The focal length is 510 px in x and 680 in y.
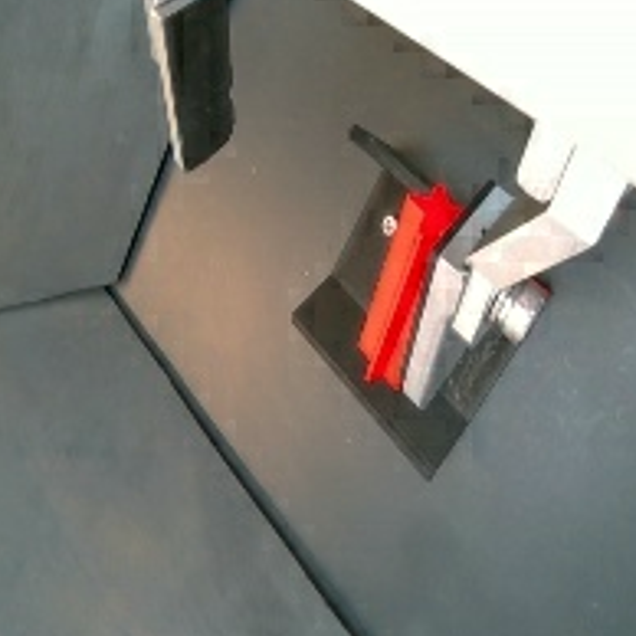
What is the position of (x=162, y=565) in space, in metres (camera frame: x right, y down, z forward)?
(-0.119, 0.142, 0.379)

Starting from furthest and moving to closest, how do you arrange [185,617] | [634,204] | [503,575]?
1. [185,617]
2. [503,575]
3. [634,204]

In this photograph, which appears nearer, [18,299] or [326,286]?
[326,286]

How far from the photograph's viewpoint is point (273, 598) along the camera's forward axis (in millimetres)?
374

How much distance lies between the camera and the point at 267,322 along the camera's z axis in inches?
15.73

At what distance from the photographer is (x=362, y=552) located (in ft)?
1.22

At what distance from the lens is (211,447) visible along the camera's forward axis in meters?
0.42

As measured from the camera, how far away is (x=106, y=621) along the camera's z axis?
1.184ft

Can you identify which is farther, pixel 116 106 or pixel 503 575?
pixel 116 106

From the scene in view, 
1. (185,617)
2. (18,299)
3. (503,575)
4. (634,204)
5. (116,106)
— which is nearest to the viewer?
(634,204)

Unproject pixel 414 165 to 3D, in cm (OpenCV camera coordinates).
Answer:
(6.3, -7.5, 34.3)

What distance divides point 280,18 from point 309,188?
0.323 feet

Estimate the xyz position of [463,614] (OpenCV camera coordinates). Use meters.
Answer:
(0.097, 0.149, 0.343)

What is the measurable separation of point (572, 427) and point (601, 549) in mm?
55

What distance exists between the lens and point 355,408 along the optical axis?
370mm

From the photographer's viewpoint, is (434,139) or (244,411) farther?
(244,411)

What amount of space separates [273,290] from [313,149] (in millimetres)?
84

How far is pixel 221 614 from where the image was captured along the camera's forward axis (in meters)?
0.37

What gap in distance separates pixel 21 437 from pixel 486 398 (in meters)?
0.37

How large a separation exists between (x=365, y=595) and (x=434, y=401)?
12.7 cm

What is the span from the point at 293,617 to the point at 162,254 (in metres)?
0.25

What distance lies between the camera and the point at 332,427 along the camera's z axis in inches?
14.92

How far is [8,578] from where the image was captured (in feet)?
1.21
